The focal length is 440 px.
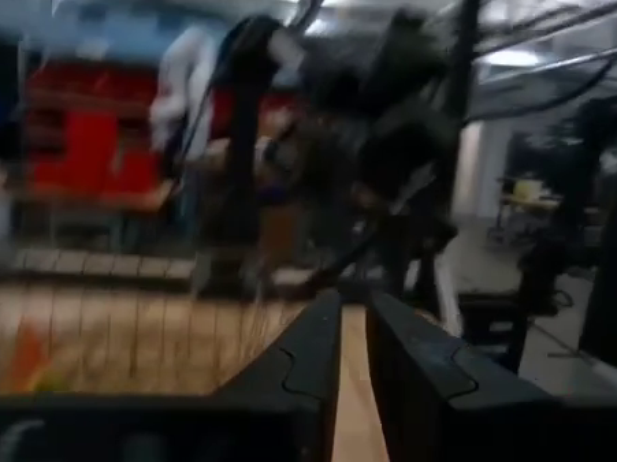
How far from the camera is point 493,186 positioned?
17.466 ft

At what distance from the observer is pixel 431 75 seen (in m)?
0.38

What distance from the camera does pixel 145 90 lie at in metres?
3.61

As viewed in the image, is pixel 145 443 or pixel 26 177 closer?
pixel 145 443

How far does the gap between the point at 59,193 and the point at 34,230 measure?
147.3 centimetres

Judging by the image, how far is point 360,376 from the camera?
1.815 ft

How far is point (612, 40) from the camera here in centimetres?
430.8

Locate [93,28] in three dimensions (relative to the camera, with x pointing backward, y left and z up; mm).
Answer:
(-4067, 1954, 1848)

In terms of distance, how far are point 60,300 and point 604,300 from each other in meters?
3.00

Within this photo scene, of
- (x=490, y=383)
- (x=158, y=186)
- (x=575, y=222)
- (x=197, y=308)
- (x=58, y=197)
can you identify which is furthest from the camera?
(x=158, y=186)

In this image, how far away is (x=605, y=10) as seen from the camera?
4.28m

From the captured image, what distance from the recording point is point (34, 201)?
208.0cm

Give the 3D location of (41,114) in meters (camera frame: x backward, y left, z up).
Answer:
(-3.333, 1.988, 0.871)

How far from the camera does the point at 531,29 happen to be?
4786 mm

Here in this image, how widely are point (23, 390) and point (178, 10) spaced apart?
14.713 ft

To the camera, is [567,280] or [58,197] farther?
[58,197]

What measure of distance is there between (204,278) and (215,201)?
0.14 meters

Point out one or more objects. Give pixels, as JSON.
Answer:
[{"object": "basket mesh", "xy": [84, 334]}]
